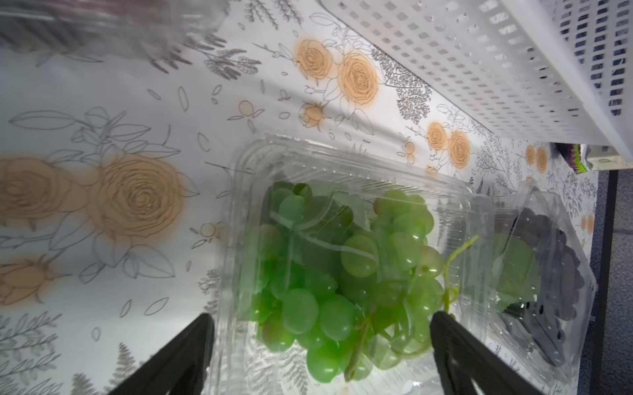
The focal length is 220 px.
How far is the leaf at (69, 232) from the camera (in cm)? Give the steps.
Actual size ≈ 1.2 cm
Edges: (62, 219), (75, 243)
Size in the image = √((75 - 62)² + (243 - 219)²) = 27 px
Depth = focal length × actual size / size in the image = 220 × 1.2 / 27 = 9.8 cm
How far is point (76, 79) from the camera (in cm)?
10.7
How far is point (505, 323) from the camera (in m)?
0.196
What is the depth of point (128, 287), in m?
0.118
